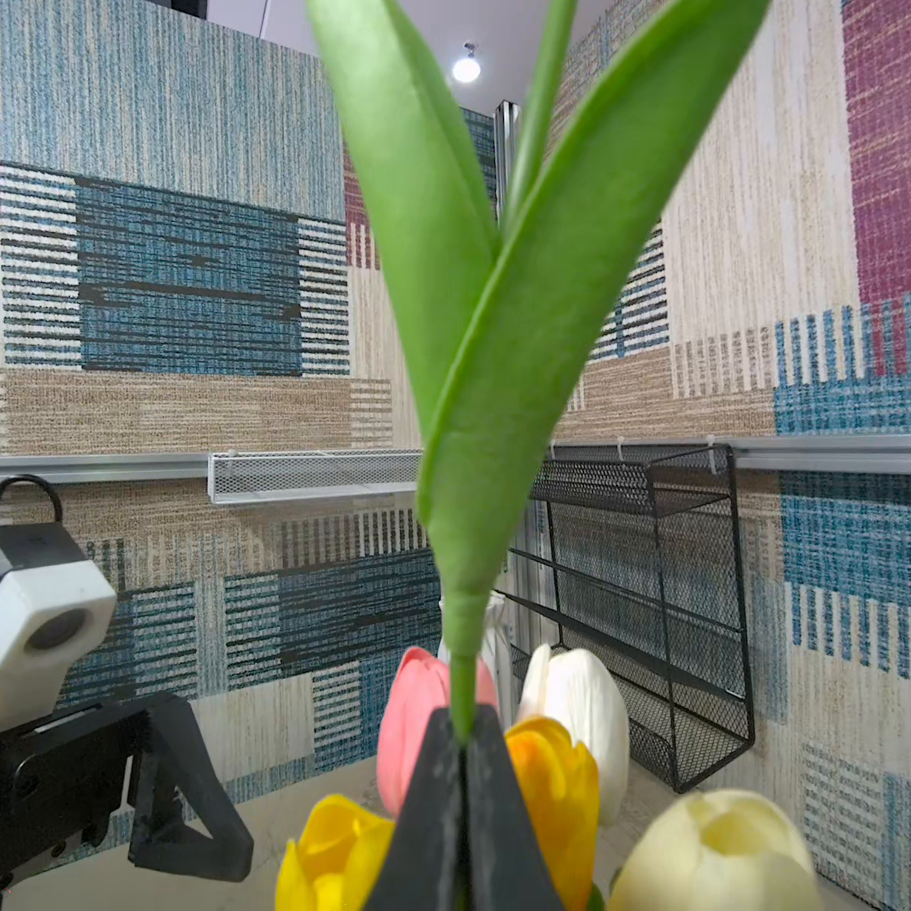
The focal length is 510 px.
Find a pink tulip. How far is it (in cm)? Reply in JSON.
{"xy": [420, 685], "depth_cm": 14.6}
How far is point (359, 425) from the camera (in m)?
0.775
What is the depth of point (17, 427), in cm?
57.8
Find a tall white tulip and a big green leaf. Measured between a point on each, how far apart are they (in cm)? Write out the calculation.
Tall white tulip: pixel (572, 694), depth ≈ 15.6 cm
Big green leaf: pixel (420, 257), depth ≈ 7.7 cm
Gap across the image ≈ 10.4 cm
Depth gap = 15.6 − 7.7 = 7.9 cm
Total distance = √(gap across the image² + depth gap²) = √(10.4² + 7.9²) = 13.1 cm
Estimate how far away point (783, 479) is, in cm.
53.0
